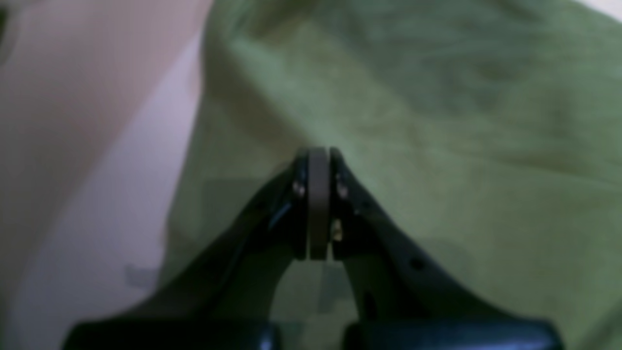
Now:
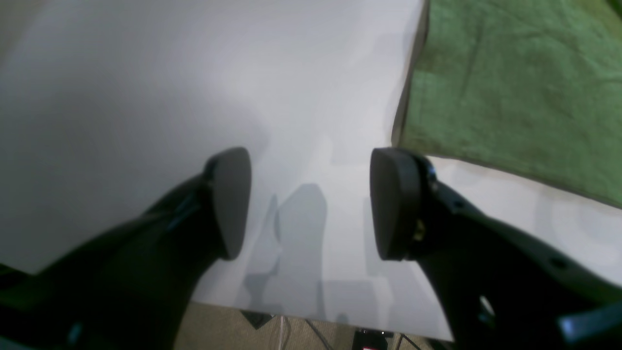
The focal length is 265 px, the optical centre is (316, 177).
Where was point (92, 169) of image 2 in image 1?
out of view
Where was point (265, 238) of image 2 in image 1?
out of view
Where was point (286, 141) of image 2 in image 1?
out of view
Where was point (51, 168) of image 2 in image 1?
out of view
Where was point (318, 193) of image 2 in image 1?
out of view
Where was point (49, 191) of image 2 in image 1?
out of view
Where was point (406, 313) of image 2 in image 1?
out of view
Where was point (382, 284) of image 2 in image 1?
out of view
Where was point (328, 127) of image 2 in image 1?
out of view
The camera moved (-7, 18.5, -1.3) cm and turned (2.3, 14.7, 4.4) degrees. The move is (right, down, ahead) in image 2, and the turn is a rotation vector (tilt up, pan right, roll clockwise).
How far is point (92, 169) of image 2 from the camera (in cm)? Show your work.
Same point in image 1: out of view, so can't triangulate
Depth ~ 15.9 cm
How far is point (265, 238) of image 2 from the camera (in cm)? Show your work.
Same point in image 1: out of view, so can't triangulate
Depth ~ 16.1 cm
